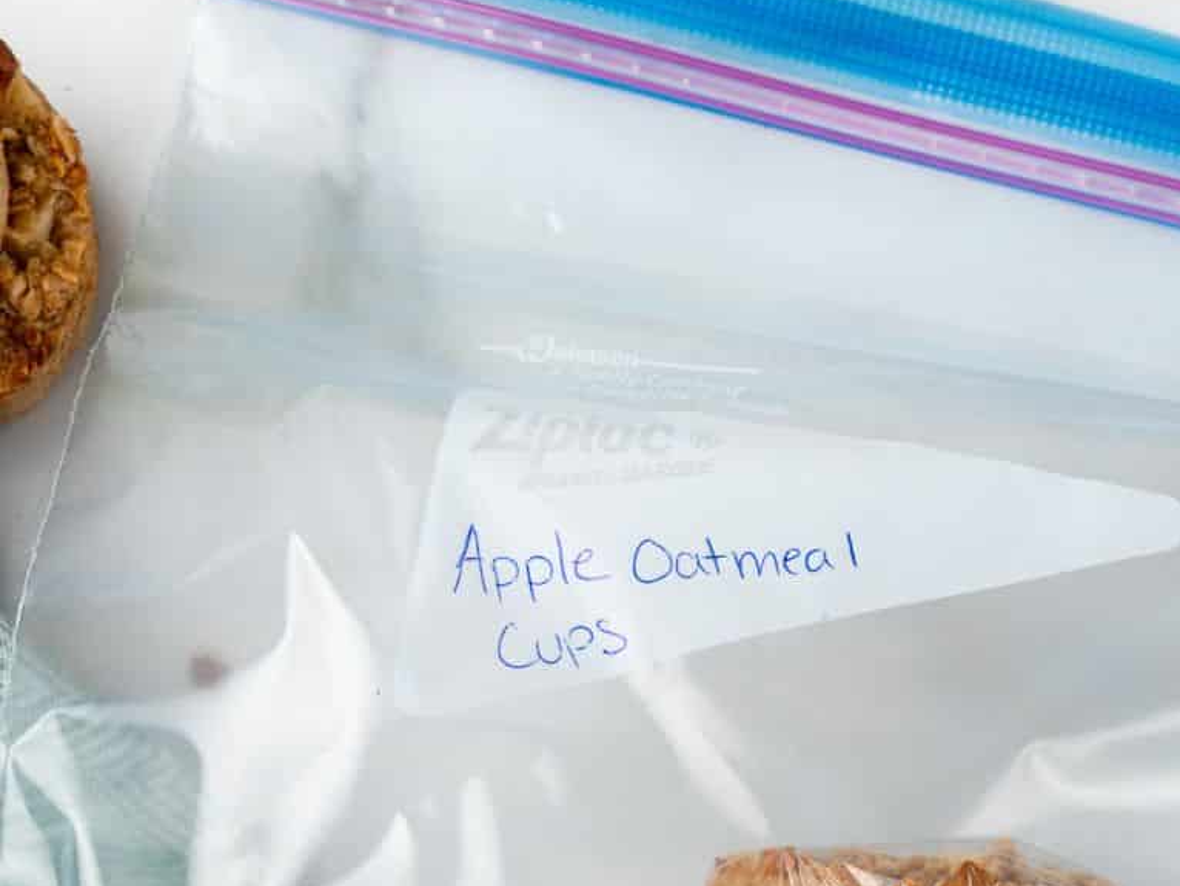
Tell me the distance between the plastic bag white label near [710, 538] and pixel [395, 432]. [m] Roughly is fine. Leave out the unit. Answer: 0.05
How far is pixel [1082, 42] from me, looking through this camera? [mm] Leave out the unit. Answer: 582
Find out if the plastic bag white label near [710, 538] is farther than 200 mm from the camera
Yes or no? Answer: yes
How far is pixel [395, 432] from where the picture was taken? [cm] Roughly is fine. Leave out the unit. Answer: 57
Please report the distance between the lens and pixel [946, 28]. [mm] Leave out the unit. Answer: 580
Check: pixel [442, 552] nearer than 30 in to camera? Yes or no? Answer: yes
